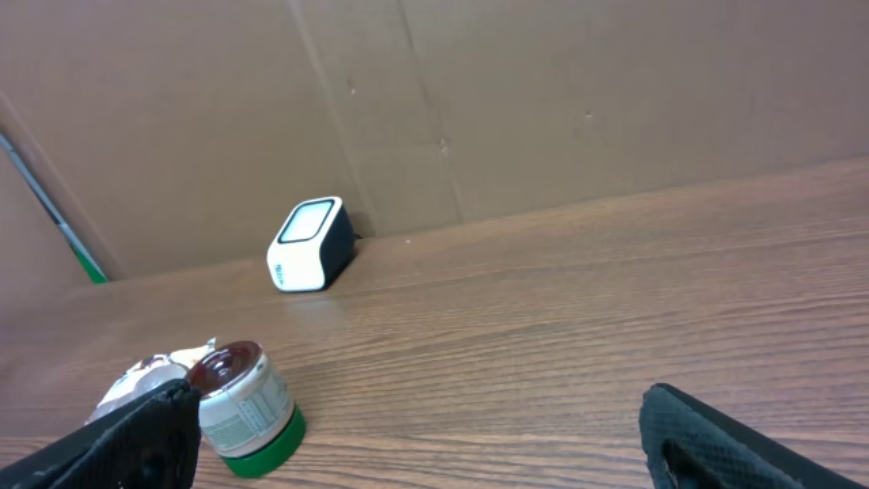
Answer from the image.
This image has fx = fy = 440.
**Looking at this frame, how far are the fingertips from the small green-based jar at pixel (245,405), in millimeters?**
265 mm

